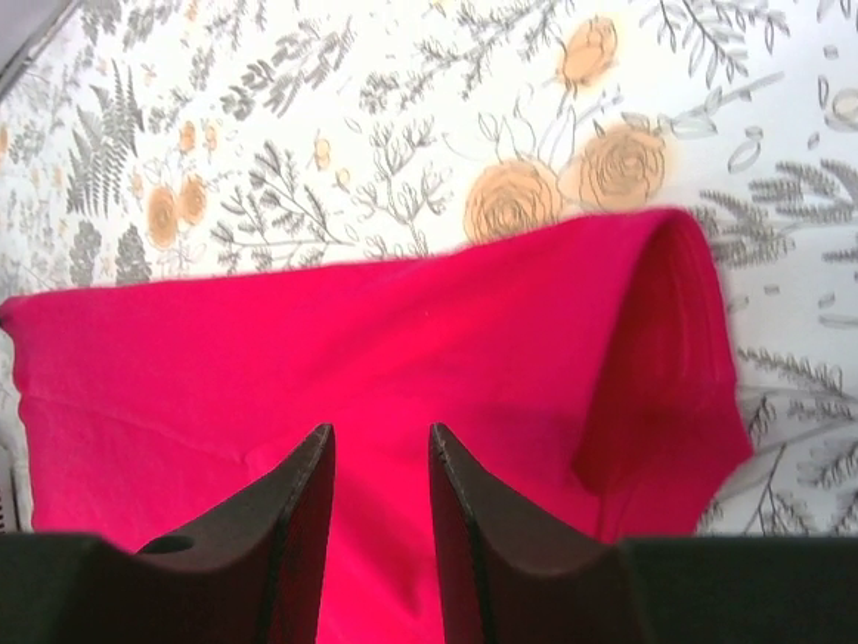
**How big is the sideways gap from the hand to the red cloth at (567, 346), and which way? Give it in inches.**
2.3 in to the right

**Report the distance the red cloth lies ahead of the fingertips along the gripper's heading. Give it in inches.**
1.6 in

